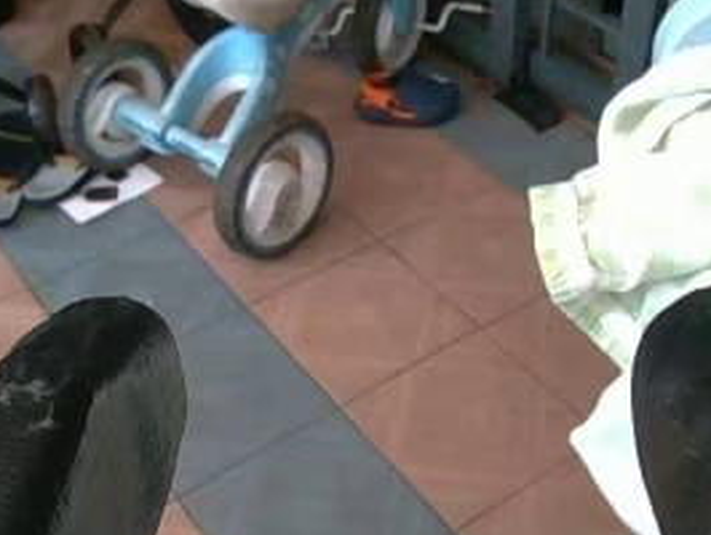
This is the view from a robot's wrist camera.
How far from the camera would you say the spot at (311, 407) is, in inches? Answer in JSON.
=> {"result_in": 43.2}
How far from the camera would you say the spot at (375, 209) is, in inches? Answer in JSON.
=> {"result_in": 51.1}
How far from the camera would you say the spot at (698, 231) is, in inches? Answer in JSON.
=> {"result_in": 11.6}
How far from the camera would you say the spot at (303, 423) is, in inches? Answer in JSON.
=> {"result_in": 42.8}
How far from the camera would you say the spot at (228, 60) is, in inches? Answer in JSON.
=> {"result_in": 49.4}
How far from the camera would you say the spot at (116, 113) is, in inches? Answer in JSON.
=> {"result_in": 51.3}
